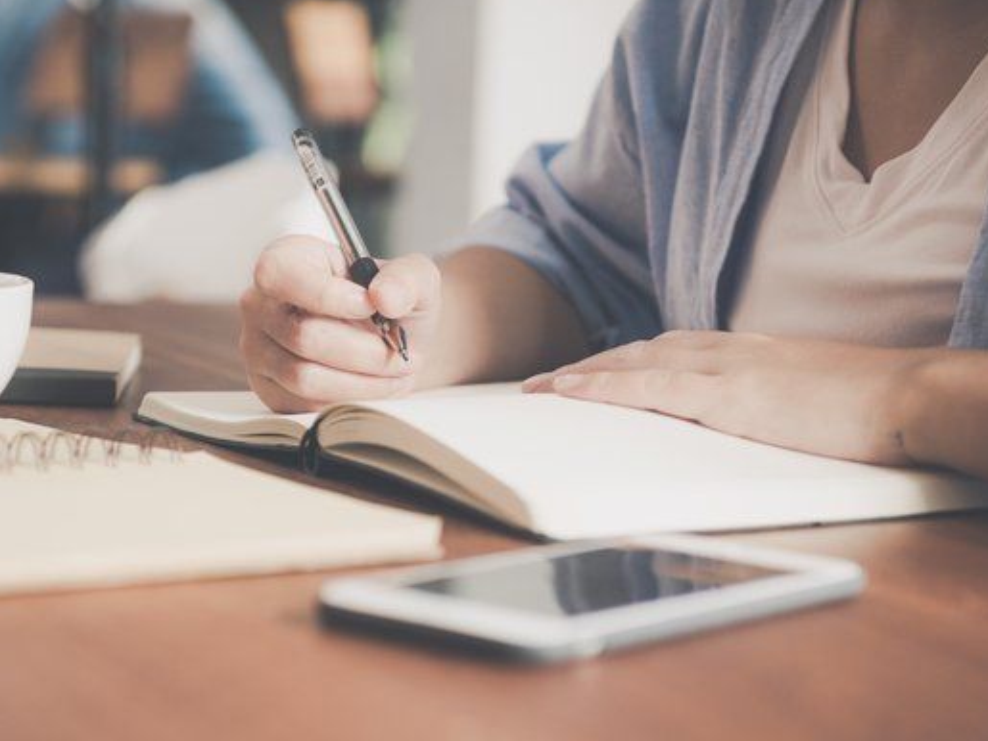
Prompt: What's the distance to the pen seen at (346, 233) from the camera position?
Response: 35.7in

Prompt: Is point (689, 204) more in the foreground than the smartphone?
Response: no

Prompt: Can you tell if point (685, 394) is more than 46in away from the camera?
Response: no

